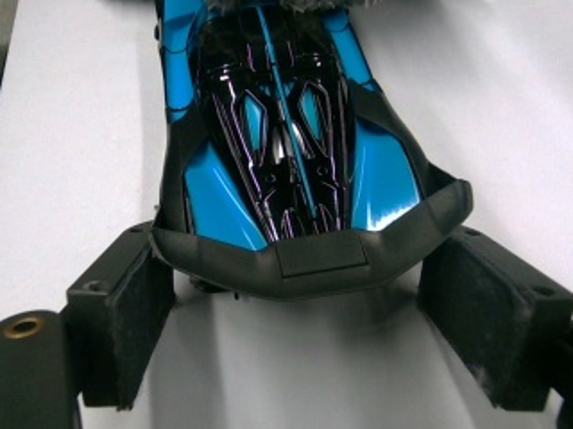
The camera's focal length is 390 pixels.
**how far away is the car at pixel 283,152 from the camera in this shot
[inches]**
3.3 inches.

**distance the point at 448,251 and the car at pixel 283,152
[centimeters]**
3.9 centimeters.

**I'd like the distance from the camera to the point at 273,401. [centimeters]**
9.2 centimeters.

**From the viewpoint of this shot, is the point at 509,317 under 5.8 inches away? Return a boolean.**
True

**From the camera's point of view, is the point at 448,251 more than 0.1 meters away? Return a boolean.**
False

